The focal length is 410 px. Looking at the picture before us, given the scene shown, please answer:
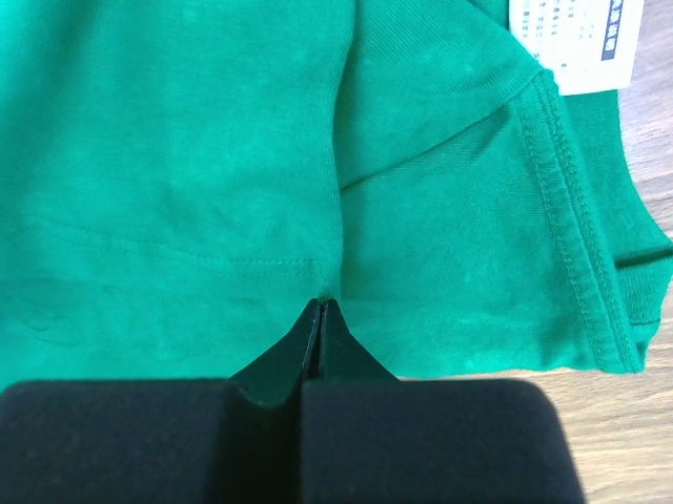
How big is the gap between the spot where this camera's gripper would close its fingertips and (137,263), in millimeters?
71

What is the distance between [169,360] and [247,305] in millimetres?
50

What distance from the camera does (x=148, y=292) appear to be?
16.2 cm

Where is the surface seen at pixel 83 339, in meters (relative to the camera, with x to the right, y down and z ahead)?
(-0.114, 0.038, 0.182)

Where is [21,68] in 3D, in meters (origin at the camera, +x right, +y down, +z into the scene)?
(-0.094, -0.055, 0.121)

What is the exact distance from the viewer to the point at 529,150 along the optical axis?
0.11 metres

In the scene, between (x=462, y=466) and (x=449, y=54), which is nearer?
(x=462, y=466)

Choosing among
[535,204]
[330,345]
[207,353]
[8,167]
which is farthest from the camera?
[207,353]

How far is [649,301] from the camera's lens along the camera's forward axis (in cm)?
13.7

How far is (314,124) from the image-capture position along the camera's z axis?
0.12m

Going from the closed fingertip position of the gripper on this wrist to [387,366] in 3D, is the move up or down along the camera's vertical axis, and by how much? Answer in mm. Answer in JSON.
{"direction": "down", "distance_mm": 26}

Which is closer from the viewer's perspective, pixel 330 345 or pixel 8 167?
pixel 330 345

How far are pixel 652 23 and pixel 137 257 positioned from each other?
17.4cm

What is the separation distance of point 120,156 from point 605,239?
154mm

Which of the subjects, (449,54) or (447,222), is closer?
(449,54)

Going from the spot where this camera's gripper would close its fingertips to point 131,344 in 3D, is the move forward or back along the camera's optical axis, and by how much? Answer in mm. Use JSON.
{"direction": "forward", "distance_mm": 29}

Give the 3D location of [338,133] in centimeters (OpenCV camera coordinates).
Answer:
(0.0, -3.6, 12.3)

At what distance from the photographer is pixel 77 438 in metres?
0.03

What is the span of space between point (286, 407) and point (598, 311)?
11.9 cm

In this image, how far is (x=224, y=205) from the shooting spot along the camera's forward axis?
138 mm

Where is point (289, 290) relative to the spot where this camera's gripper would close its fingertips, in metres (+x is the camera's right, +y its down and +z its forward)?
(-0.012, -0.006, 0.003)

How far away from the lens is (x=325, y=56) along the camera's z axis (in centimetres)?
11.1

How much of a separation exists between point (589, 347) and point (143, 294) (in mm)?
163

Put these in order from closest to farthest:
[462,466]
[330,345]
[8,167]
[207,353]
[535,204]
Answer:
[462,466] < [330,345] < [535,204] < [8,167] < [207,353]

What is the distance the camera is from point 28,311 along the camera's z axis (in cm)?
18.1

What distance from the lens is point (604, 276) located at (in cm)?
12.2

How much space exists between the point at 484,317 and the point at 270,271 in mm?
79
